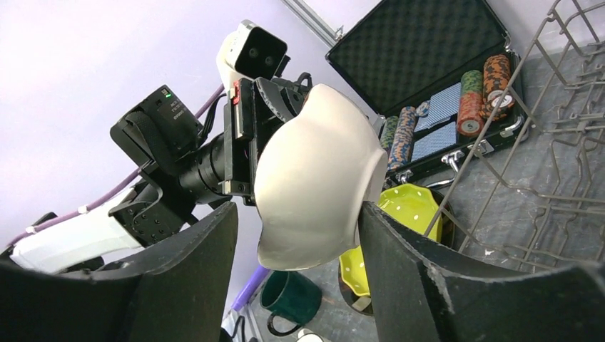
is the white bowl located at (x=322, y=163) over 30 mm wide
Yes.

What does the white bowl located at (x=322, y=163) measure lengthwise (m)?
Around 0.087 m long.

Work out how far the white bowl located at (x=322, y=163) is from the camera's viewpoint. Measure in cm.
Roughly 12.8 cm from the viewpoint.

